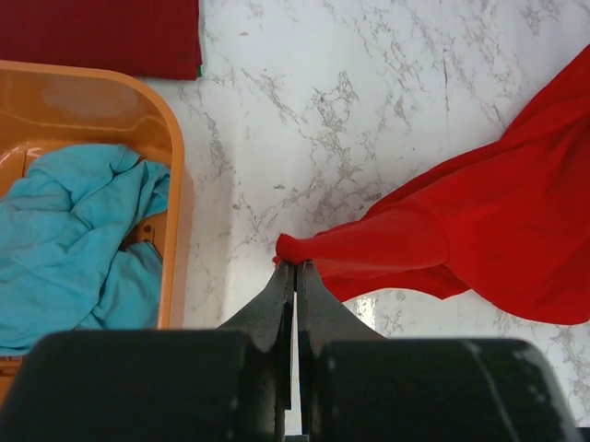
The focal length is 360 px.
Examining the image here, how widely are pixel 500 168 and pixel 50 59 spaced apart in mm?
581

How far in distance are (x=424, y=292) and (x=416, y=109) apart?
25.8 cm

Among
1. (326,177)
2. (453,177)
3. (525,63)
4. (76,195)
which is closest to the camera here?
(76,195)

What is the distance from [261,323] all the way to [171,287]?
23.1cm

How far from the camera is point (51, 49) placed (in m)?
0.438

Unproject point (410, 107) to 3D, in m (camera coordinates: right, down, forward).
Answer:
(0.158, -0.165, 0.516)

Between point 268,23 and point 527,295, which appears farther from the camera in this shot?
point 268,23

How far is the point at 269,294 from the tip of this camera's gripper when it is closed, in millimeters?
46

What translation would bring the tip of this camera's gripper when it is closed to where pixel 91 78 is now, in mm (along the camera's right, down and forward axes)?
(-181, -145, 163)

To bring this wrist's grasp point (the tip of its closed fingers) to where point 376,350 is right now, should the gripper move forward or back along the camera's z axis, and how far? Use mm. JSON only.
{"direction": "back", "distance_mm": 116}

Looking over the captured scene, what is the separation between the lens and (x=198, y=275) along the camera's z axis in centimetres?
45.5

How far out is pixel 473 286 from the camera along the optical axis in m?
0.460

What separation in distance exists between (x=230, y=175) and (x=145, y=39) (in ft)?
0.654

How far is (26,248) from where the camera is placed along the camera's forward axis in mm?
372

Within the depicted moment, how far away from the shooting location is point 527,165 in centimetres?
47.3

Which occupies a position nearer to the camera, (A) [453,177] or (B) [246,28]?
(A) [453,177]

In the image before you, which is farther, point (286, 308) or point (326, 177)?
point (326, 177)

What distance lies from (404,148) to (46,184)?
45.0 cm

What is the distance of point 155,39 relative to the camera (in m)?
0.451

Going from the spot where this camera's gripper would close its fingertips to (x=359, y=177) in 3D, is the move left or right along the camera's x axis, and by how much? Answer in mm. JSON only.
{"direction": "right", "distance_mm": 83}

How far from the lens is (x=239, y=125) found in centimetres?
48.9

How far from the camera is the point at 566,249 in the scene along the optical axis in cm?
46.9

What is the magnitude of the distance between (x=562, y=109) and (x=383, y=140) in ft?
0.800

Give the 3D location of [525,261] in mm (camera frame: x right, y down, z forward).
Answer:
(295, 50, 468)

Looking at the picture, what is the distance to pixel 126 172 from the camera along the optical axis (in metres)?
0.423

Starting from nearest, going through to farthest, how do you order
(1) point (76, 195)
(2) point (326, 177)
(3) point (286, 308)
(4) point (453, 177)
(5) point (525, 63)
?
1. (3) point (286, 308)
2. (1) point (76, 195)
3. (4) point (453, 177)
4. (2) point (326, 177)
5. (5) point (525, 63)

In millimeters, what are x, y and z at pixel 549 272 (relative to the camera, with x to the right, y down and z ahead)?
(327, 65, 468)
